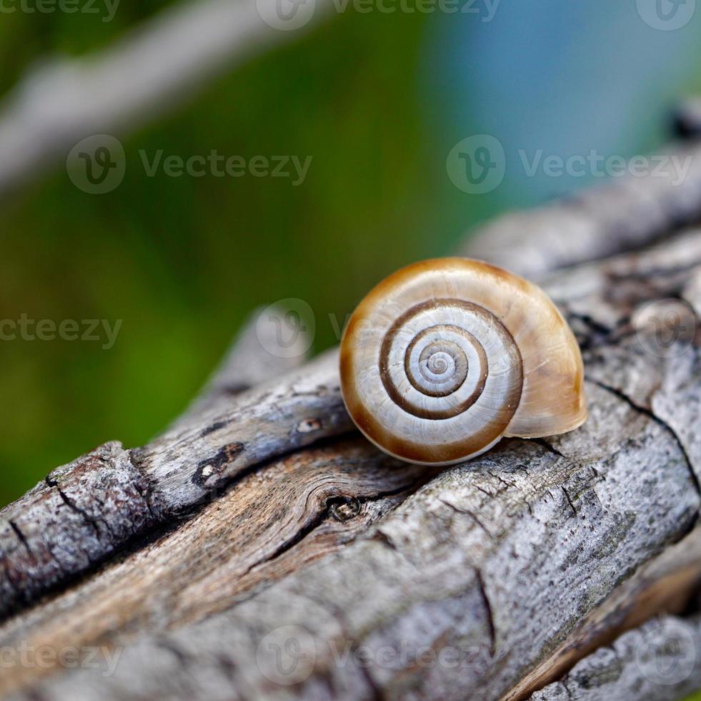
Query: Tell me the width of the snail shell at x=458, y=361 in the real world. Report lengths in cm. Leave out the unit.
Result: 1.5
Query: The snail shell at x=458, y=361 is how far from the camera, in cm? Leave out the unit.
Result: 5.8
